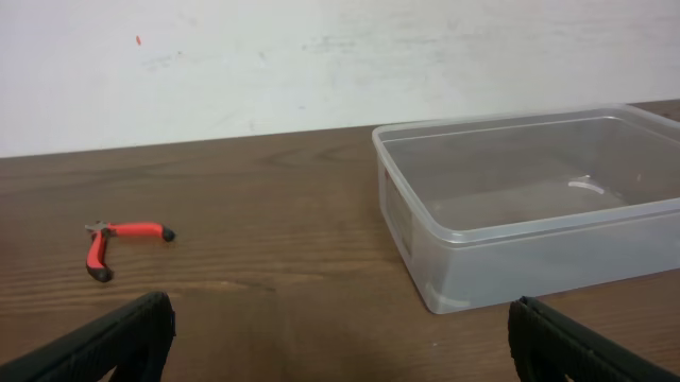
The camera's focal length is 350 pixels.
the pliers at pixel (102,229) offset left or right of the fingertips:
left: 26.6 centimeters
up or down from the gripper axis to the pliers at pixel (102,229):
down
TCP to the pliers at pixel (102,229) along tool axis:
25.0 centimeters
